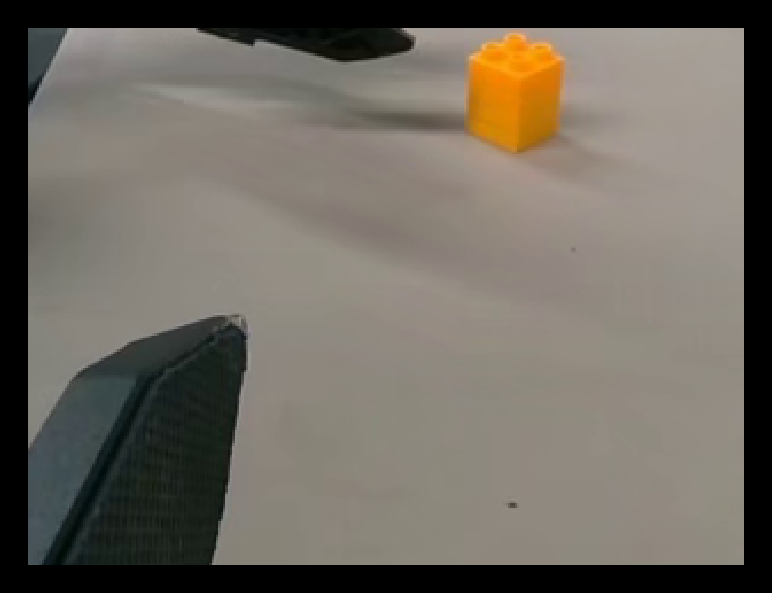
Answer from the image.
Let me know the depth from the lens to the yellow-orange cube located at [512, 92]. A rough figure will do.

That's 14in.

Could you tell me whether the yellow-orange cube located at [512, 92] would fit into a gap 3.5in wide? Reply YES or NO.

YES

